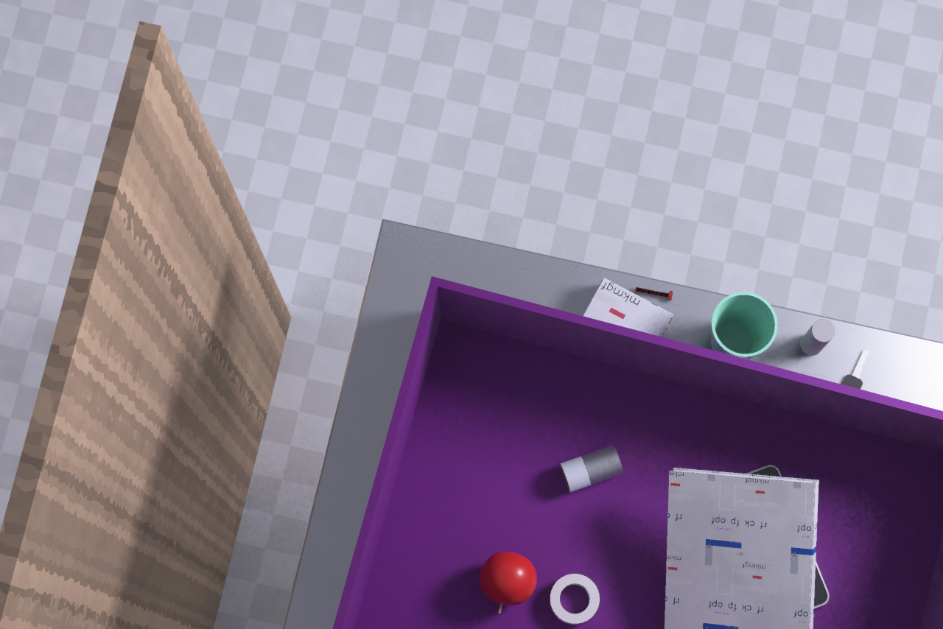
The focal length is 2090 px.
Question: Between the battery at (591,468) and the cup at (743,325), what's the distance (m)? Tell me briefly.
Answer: About 0.24 m.

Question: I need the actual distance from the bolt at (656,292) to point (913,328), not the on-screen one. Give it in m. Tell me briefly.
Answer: ~0.94 m

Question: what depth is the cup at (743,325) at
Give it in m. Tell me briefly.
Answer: About 2.29 m from the camera.

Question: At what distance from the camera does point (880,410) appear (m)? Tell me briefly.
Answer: It's 2.14 m away.

